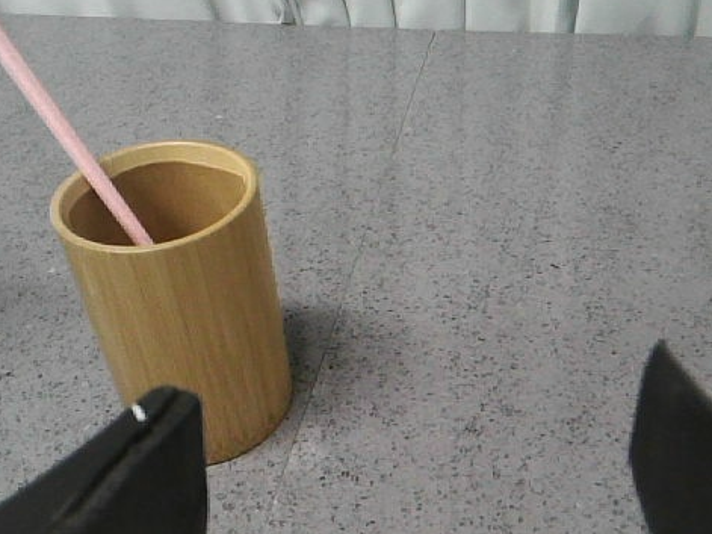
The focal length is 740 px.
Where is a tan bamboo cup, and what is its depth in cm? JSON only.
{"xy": [183, 309], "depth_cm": 29.8}
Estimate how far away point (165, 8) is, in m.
0.80
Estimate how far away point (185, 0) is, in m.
0.79
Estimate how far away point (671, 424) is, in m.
0.10
